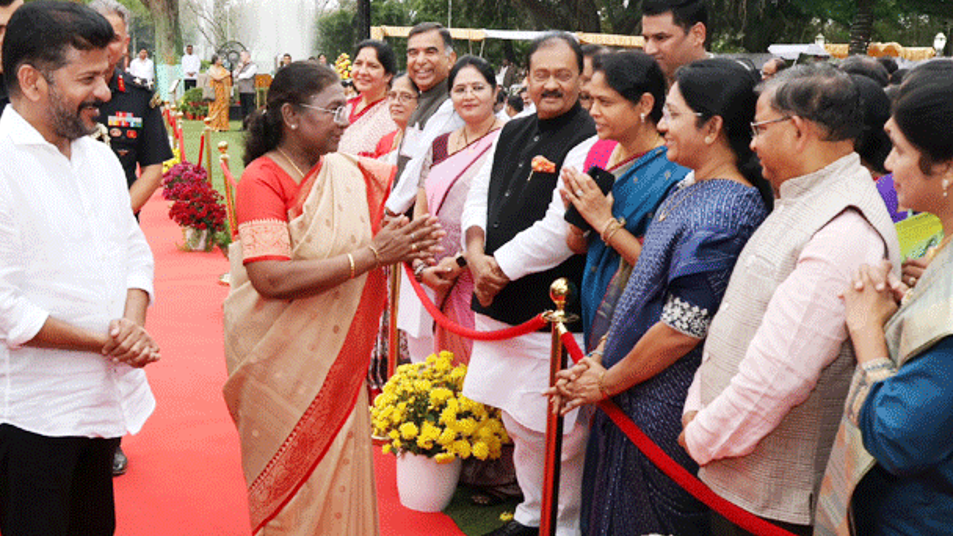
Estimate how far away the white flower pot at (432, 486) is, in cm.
443.8
